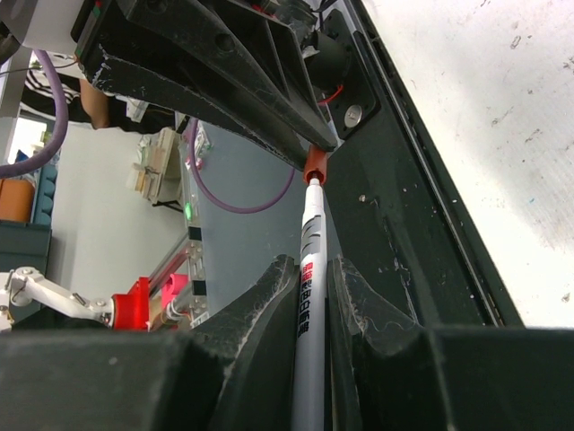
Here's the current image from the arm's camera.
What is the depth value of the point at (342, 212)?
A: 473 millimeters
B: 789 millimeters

A

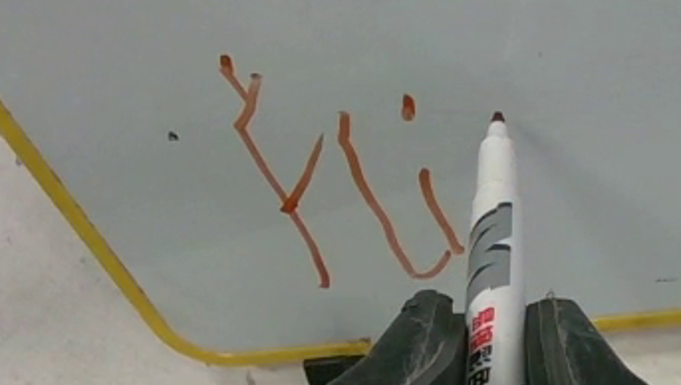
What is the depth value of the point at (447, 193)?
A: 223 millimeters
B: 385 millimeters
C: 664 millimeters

A

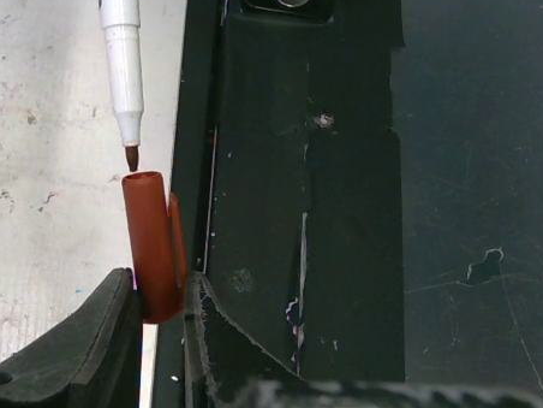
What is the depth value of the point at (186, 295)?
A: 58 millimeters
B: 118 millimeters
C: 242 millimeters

B

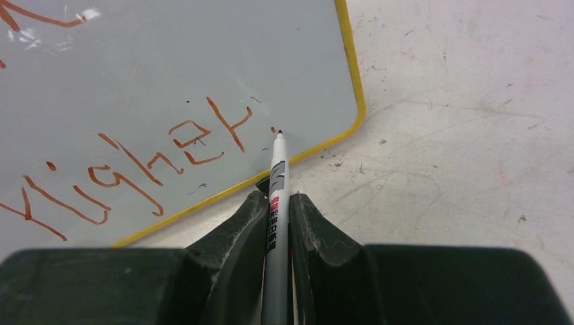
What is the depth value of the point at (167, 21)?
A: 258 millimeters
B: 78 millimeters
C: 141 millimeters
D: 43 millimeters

C

